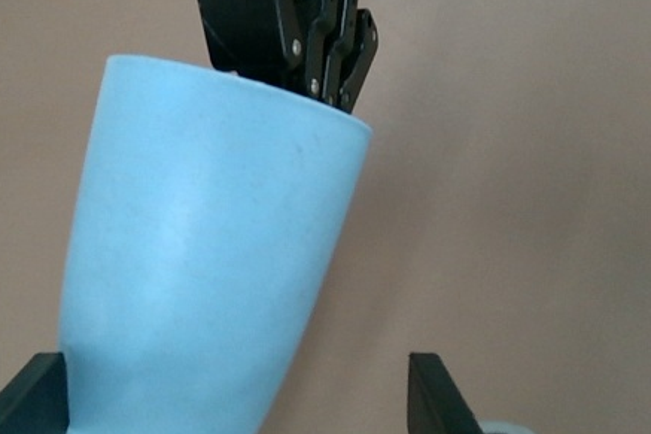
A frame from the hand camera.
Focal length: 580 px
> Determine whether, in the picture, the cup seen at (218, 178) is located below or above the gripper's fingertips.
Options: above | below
above
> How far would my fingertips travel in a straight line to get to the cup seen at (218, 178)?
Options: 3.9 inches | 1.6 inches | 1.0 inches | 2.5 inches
2.5 inches
